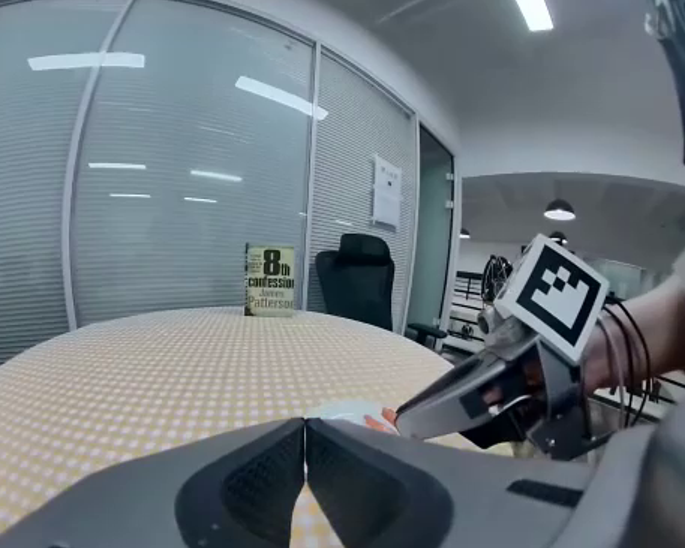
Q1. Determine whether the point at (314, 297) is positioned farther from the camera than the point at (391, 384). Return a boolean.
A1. True

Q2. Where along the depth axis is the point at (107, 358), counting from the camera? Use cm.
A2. 27.4

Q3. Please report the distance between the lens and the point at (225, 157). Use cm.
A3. 87.6

